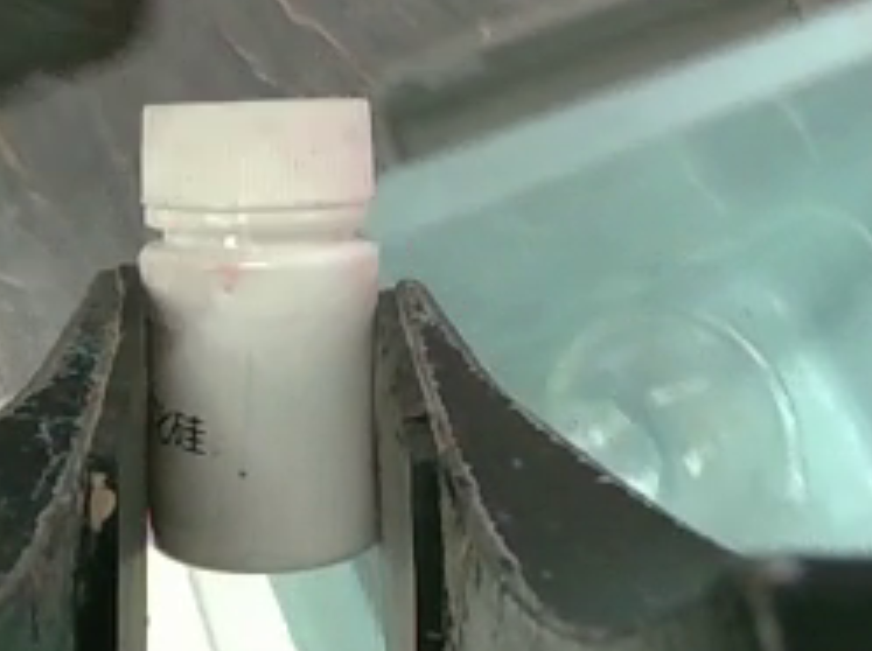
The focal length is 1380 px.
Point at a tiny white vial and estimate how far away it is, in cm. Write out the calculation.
Pixel: (260, 267)
Endpoints: (253, 102), (269, 570)
Span in pixels = sqrt((269 - 253)^2 + (570 - 102)^2) = 468 px
Actual span: about 4.5 cm
Distance = focal length * actual span / span in pixels = 1380 * 4.5 / 468 = 13.3 cm
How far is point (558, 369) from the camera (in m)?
0.361
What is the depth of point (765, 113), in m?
0.268
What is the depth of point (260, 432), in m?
0.131
